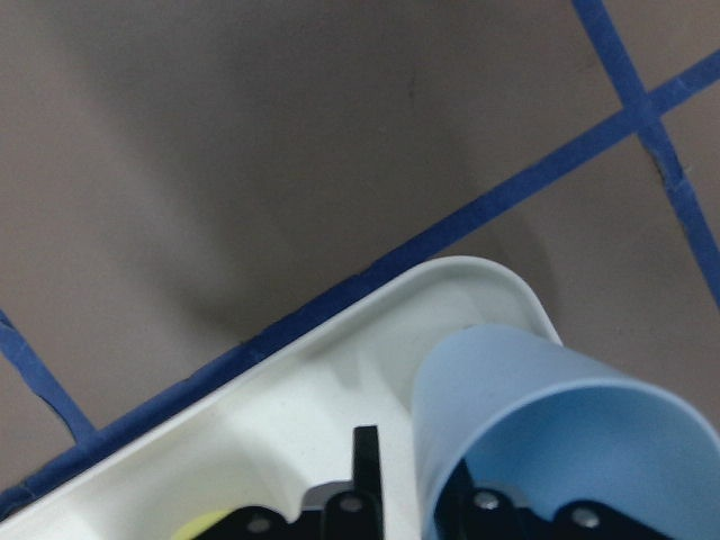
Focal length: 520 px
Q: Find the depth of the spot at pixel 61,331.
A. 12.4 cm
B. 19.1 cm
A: B
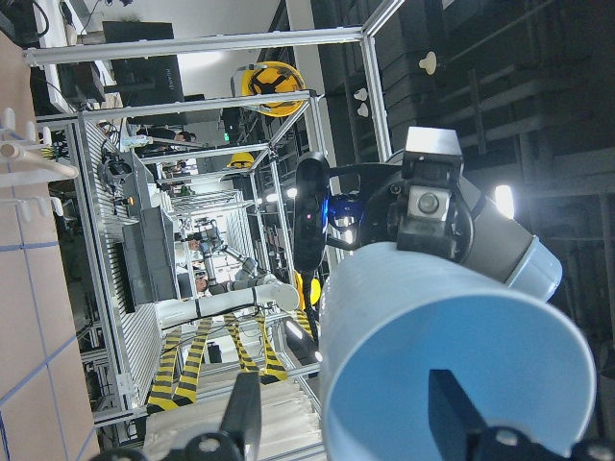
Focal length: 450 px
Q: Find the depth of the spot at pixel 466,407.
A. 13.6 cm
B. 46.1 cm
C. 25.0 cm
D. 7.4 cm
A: A
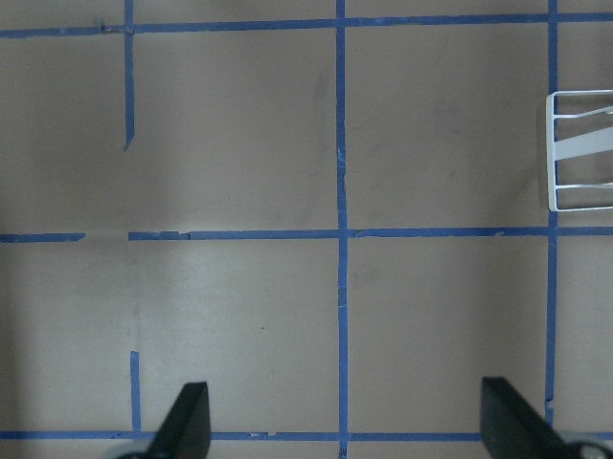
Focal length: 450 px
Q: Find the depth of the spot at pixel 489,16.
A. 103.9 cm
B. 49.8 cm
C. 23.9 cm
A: B
